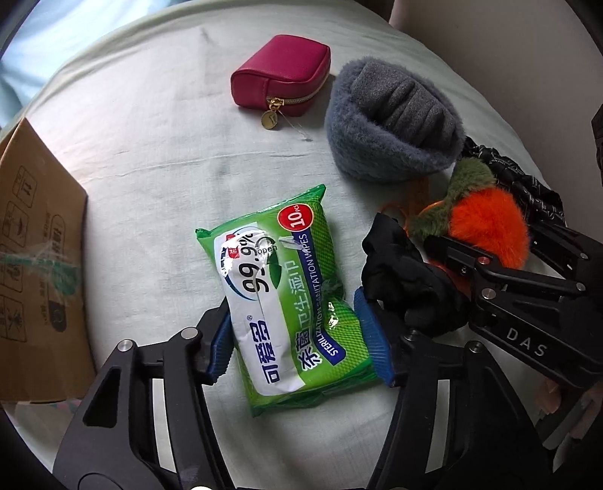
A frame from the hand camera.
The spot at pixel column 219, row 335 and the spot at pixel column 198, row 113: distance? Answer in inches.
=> 6.3 inches
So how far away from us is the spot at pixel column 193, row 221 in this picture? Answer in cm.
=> 11.6 centimetres
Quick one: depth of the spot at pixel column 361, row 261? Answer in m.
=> 0.122 metres
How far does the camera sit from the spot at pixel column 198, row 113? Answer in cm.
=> 15.2 centimetres
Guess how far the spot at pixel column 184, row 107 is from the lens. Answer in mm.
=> 156 millimetres
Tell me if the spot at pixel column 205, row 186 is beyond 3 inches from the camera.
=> Yep
